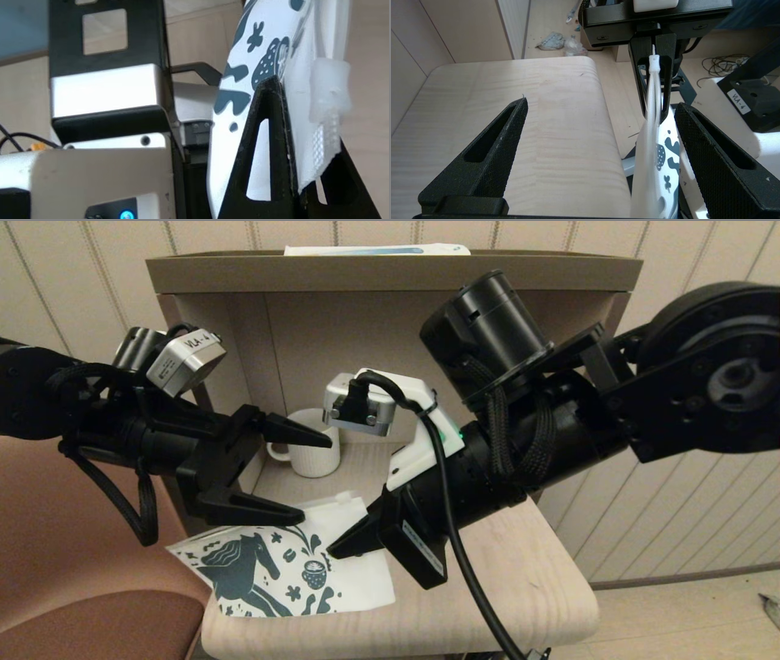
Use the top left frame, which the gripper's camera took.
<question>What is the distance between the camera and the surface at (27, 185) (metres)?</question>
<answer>0.225 metres</answer>
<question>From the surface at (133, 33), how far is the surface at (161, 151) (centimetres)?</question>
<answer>16.0 centimetres</answer>
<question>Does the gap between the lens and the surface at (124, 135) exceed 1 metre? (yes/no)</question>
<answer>no</answer>
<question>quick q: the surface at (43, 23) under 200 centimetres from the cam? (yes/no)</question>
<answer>yes</answer>
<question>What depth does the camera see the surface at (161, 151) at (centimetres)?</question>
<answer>43.8 centimetres</answer>
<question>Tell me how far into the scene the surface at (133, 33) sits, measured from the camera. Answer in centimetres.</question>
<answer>49.0 centimetres</answer>
